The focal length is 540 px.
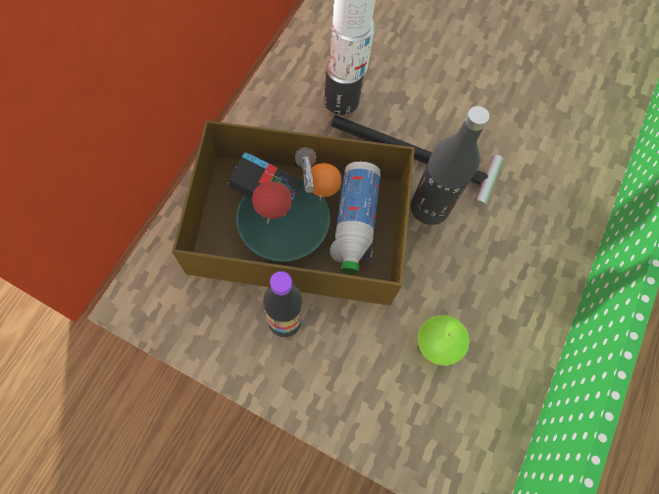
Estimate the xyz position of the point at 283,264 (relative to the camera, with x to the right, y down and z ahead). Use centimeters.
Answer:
(-8.5, 3.2, 99.4)

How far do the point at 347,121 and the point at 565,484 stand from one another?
0.726 meters

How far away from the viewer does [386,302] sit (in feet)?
3.161

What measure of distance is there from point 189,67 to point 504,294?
1058 millimetres

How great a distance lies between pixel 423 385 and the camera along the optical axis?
93.1cm

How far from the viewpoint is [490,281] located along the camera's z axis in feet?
3.303

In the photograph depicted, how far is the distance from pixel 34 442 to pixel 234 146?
1034mm

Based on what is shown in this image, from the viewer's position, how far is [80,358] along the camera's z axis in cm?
149.9

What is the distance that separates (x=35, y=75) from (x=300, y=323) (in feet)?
2.252

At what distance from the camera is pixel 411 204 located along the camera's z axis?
104.7 centimetres

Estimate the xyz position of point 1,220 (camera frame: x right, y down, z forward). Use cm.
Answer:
(-67.9, -5.6, 106.1)

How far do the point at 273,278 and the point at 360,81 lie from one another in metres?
0.491

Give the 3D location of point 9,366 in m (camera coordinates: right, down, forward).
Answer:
(-0.922, 0.344, 1.479)

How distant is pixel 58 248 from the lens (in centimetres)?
129.1

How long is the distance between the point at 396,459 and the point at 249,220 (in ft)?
1.605

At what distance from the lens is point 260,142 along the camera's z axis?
1002mm

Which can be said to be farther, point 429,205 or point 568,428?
point 429,205

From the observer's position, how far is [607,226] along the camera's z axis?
1053 millimetres

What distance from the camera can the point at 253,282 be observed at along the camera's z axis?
0.966 metres
